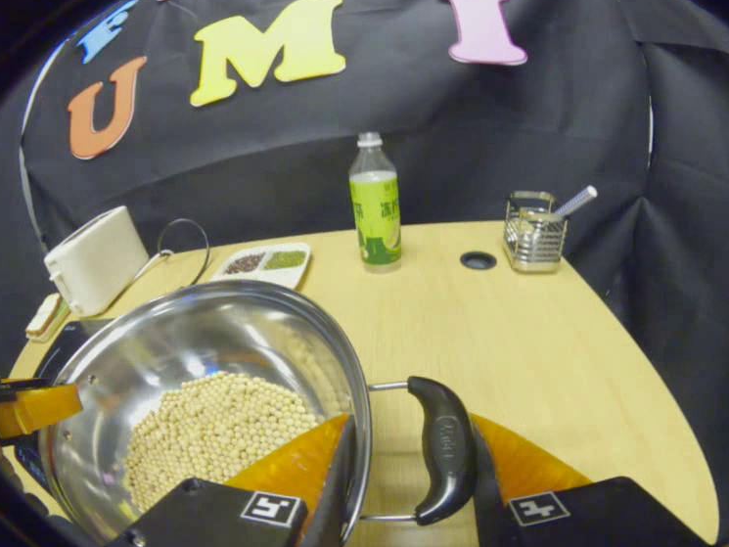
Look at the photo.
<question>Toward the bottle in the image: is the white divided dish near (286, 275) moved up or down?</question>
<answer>Up.</answer>
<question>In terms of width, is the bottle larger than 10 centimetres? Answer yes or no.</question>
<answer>No.</answer>
